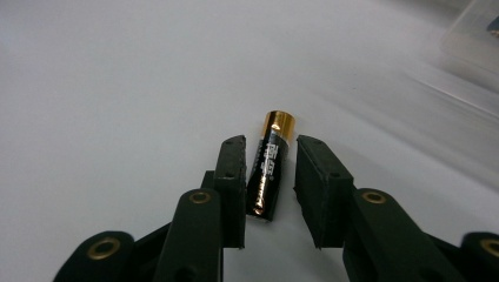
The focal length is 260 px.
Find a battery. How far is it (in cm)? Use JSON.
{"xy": [263, 189], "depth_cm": 10.9}
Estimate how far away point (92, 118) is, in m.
0.144
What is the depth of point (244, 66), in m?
0.149
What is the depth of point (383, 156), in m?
0.119
